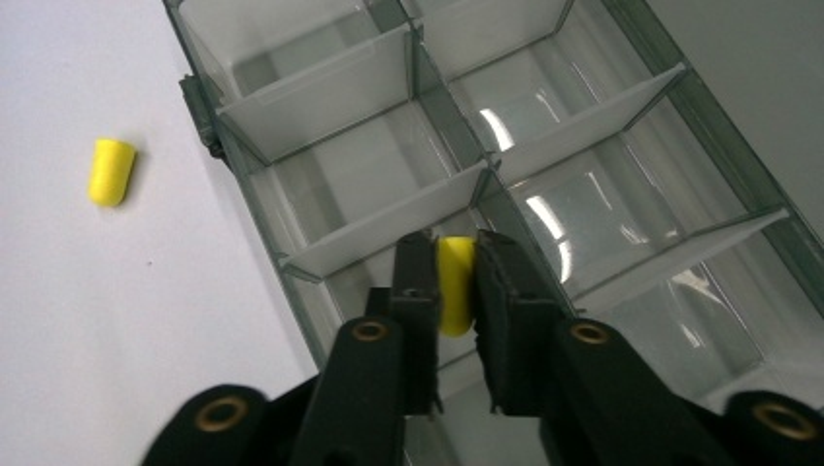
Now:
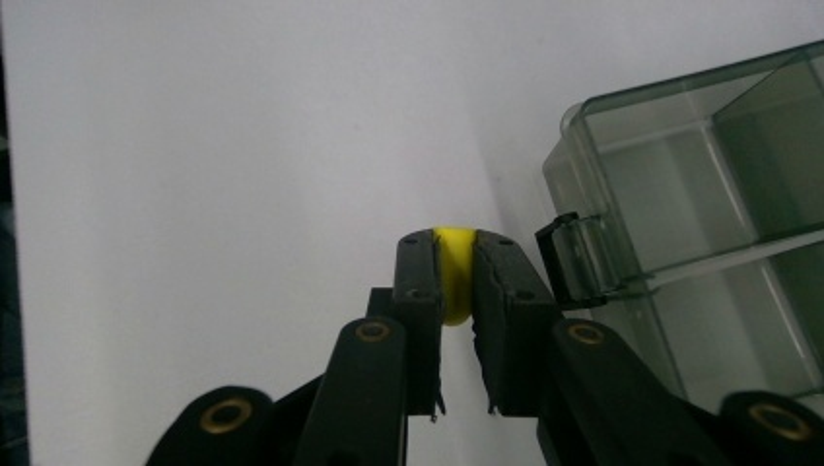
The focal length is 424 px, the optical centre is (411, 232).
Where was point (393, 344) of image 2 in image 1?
on the gripper
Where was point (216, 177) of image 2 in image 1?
out of view
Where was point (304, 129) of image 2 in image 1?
[19, 74]
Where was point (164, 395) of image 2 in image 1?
out of view
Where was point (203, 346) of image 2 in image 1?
out of view
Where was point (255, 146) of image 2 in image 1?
out of view
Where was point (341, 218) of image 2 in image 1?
[58, 144]
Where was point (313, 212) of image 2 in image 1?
[33, 143]
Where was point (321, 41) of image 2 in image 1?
out of view
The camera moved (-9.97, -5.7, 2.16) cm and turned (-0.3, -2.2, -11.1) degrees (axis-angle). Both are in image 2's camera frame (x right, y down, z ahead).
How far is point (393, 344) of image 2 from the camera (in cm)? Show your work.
In image 1: it moves with the camera, so can't triangulate
Estimated depth ≈ 6.4 cm
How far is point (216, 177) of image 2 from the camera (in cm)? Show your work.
In image 1: out of view, so can't triangulate
Estimated depth ≈ 15.5 cm
